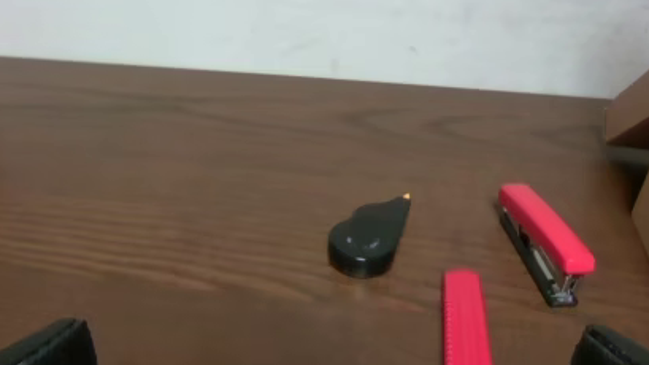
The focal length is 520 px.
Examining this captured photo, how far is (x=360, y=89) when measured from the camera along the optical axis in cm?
58.7

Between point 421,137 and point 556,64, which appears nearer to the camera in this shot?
point 421,137

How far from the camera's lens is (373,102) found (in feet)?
1.850

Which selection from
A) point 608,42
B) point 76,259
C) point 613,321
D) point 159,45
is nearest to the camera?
point 613,321

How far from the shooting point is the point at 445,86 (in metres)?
0.600

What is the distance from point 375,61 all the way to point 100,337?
0.417 meters

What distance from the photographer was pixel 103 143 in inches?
18.71

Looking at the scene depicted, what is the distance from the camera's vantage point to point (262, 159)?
18.16 inches

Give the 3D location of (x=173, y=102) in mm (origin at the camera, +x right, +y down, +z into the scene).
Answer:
(-161, -86, 551)

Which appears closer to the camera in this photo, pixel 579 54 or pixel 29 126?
pixel 29 126

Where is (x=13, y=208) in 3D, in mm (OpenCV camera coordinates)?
(-237, 20, 393)

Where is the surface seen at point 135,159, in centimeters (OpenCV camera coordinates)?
(-16.7, -2.1, 45.6)

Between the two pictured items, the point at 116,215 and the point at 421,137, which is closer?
the point at 116,215

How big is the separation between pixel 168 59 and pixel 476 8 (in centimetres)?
36.2

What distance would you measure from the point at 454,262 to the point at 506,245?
4.7 centimetres

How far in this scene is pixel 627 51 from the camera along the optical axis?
1.807 ft

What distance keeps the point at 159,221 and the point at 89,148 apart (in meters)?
0.138

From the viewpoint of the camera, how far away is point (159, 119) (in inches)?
20.32

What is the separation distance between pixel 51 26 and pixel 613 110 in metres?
0.618

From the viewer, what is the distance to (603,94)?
583 millimetres

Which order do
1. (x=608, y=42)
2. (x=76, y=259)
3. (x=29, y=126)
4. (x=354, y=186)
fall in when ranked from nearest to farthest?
1. (x=76, y=259)
2. (x=354, y=186)
3. (x=29, y=126)
4. (x=608, y=42)

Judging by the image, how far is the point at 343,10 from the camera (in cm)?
56.1

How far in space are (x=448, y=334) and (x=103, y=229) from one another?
9.82 inches
